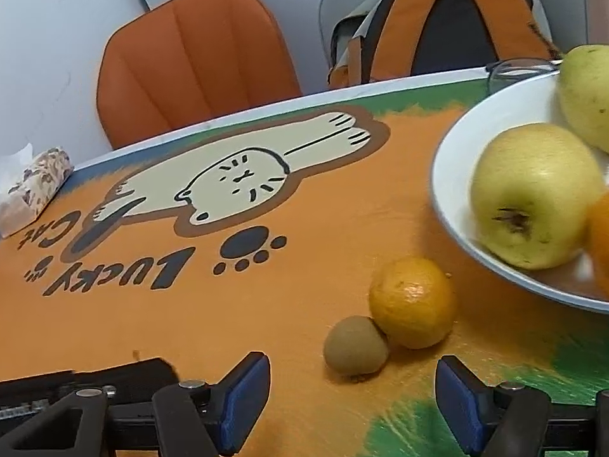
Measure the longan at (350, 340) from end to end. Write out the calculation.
Actual span ≈ 2.6 cm
Endpoints: (341, 320), (366, 376)
Apparent span = √((366 - 341)² + (376 - 320)²) = 61 px
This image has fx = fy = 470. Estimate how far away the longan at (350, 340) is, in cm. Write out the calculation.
Distance from the camera = focal length · actual span / apparent span = 470 · 2.6 / 61 = 20.0 cm
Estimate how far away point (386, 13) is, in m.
0.675
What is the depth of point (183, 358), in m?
0.252
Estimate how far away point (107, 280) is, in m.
0.352
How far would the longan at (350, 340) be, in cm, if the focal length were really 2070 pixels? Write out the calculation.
Distance from the camera = focal length · actual span / apparent span = 2070 · 2.6 / 61 = 88.2 cm
